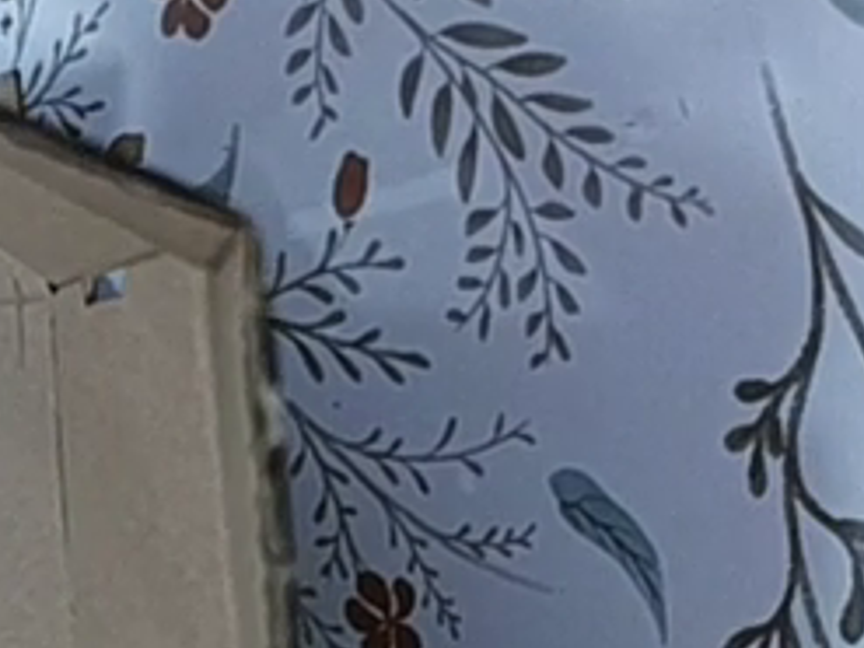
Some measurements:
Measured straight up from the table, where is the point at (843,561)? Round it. 0 in.
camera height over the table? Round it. 5 in.
